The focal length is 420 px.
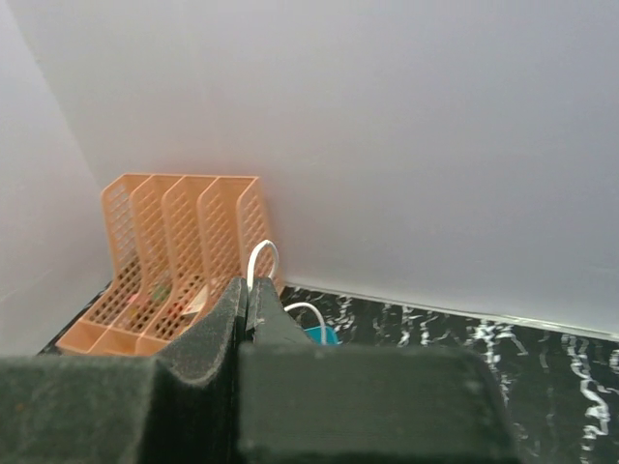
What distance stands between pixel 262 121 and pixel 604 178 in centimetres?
51.8

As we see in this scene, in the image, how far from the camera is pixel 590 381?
65.5 cm

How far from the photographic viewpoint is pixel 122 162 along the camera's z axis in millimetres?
925

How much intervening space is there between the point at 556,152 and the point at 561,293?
0.831 ft

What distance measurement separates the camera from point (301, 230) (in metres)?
0.848

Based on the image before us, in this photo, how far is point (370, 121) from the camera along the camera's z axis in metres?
0.677

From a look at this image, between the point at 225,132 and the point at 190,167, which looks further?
the point at 190,167

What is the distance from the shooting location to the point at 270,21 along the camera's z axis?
641 mm

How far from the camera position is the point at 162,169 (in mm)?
890

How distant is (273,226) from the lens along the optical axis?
0.869m

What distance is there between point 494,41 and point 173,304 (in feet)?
2.332

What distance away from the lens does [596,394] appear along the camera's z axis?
2.090 ft

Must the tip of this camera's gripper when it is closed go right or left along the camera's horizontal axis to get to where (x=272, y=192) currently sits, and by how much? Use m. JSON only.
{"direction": "left", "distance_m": 0.054}

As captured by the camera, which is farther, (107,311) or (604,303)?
(107,311)

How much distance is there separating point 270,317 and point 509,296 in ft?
2.481

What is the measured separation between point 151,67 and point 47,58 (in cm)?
26.6

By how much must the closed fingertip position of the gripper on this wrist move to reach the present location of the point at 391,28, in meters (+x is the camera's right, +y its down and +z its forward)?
(0.133, -0.301, 0.445)

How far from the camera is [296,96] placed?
0.695 metres

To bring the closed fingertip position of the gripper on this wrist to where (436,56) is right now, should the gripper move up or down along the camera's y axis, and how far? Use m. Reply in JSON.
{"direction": "up", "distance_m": 0.260}

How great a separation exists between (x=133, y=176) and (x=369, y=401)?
90.8 cm

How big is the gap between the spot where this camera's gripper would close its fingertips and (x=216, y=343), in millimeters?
65

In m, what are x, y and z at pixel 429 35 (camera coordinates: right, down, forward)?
(0.161, -0.265, 0.581)

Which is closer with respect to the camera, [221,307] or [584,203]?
[221,307]

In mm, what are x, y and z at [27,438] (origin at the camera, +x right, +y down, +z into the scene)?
(-20, 14, 27)

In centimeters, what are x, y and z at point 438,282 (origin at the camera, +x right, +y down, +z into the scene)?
(23.7, 9.4, 79.9)

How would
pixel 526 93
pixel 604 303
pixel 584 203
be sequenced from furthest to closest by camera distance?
pixel 604 303, pixel 584 203, pixel 526 93

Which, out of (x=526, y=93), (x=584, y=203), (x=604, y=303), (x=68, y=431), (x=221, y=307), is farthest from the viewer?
(x=604, y=303)
